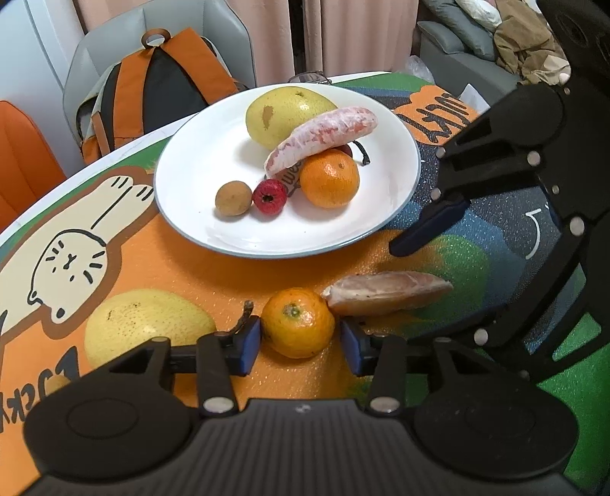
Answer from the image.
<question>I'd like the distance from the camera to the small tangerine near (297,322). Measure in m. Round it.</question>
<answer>0.14 m.</answer>
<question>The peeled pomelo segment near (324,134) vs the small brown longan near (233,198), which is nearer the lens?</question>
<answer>The peeled pomelo segment.</answer>
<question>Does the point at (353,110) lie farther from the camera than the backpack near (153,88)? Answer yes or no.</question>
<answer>No.</answer>
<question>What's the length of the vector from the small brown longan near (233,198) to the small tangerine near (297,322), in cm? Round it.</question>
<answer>10 cm.</answer>
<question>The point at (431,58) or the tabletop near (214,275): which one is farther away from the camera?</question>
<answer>The point at (431,58).</answer>
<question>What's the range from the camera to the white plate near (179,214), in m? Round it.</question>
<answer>0.18 m.</answer>
